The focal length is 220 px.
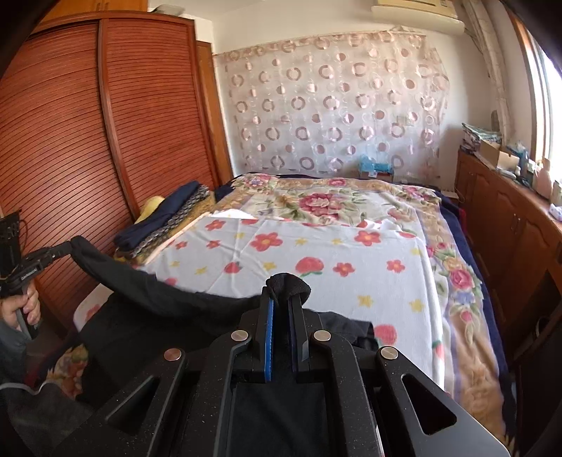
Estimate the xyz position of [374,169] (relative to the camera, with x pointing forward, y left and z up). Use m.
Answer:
(1.717, -0.838, 0.635)

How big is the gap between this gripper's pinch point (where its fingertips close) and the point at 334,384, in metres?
0.079

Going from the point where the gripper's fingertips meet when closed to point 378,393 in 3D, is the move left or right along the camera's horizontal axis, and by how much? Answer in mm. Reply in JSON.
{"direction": "right", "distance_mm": 32}

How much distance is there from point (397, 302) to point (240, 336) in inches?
9.37

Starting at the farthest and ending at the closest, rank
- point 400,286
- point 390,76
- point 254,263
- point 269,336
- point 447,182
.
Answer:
point 447,182 → point 390,76 → point 254,263 → point 400,286 → point 269,336

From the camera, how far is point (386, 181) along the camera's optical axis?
1614mm

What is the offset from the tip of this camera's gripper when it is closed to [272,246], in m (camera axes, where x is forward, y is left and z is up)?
(0.255, 0.012, 0.029)

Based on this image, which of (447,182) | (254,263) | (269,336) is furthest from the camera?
(447,182)

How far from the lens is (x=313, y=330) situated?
0.265 ft

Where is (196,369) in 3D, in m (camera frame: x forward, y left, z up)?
(0.062, 0.028, -0.043)

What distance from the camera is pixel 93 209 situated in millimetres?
699

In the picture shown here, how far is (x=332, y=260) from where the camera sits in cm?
32.5

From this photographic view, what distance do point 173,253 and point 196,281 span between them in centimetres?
11.9

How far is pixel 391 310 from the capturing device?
0.234m

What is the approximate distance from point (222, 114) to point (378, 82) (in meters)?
1.640

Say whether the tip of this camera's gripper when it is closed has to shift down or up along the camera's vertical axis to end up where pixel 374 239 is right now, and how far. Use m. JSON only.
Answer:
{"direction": "up", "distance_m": 0.042}

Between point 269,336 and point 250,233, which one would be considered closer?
point 269,336

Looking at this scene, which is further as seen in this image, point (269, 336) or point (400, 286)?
point (400, 286)

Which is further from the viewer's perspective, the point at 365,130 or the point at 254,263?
the point at 365,130

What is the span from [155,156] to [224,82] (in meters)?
1.569

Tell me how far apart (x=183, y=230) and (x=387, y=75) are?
6.629 ft

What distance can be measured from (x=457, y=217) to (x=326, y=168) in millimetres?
1399

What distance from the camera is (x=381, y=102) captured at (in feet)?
4.891

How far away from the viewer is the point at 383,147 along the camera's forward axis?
1.713 meters

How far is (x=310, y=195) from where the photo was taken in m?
1.197

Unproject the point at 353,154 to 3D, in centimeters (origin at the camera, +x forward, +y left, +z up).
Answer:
(187.4, -71.0, 83.0)

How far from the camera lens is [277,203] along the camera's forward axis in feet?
3.768
